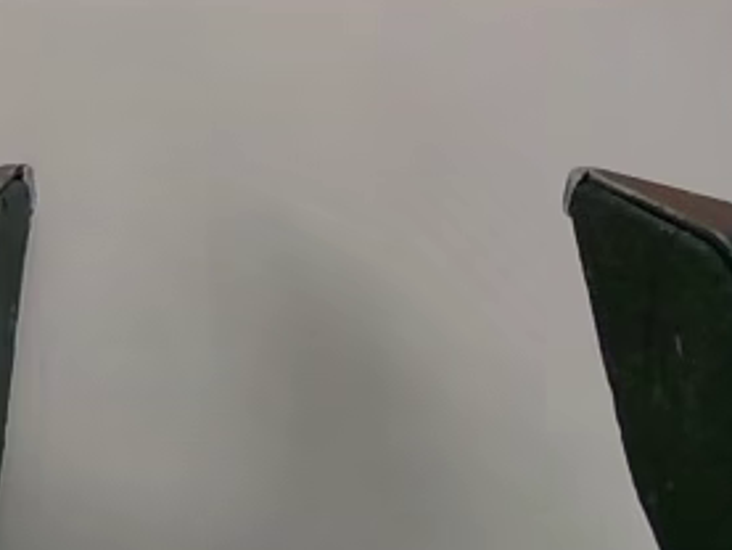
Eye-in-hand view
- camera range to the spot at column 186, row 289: 114 millimetres.
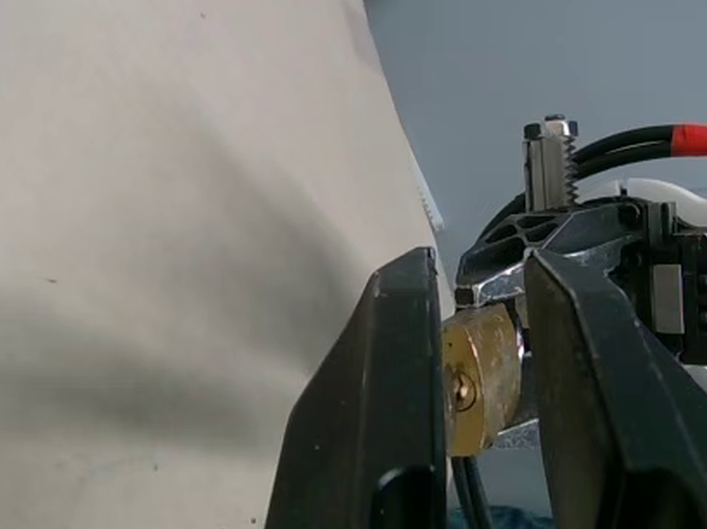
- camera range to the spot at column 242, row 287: 241 millimetres.
